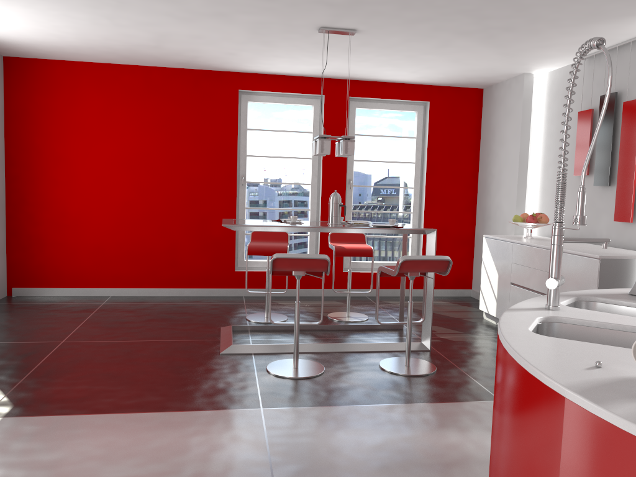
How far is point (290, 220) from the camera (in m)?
4.87
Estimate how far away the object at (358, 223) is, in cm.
468.4
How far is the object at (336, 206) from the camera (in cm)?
465.1
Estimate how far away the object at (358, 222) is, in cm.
498.1
